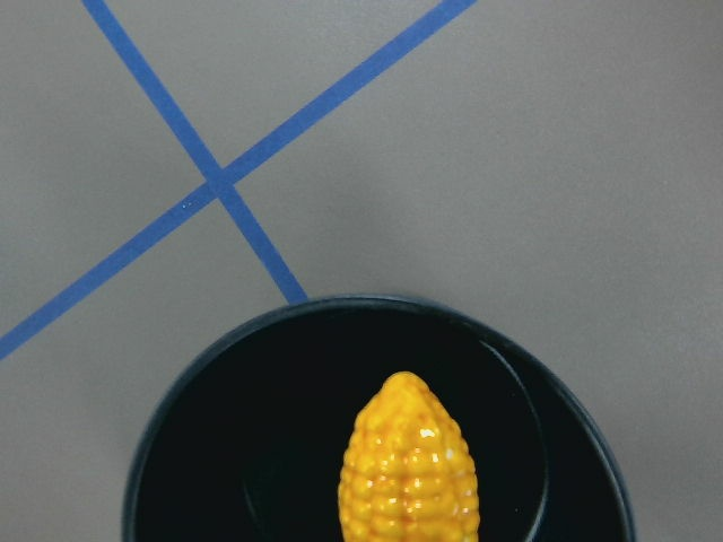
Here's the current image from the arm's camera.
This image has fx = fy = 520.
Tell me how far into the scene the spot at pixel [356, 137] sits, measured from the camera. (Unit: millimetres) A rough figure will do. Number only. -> 254
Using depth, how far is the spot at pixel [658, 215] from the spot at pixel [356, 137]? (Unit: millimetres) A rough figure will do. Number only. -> 144
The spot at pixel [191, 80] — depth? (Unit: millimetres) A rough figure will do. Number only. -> 265
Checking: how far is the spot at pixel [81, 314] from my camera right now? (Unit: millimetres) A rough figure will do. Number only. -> 276
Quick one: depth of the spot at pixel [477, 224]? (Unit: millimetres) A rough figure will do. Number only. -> 247
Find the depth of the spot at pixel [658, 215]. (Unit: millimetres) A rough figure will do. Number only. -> 236
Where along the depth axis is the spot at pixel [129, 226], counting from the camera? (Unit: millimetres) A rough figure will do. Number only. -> 271
